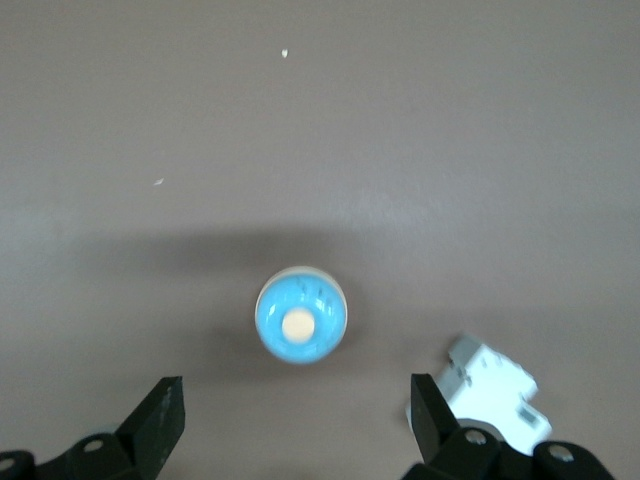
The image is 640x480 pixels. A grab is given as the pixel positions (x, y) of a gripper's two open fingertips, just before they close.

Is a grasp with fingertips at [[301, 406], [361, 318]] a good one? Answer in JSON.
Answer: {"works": false, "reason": "slips"}

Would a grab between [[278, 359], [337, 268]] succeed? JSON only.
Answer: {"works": true}

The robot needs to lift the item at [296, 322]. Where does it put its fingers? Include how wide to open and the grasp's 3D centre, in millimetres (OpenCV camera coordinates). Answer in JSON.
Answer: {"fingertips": [[244, 296], [359, 327]], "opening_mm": 82, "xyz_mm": [-14, 48, 266]}

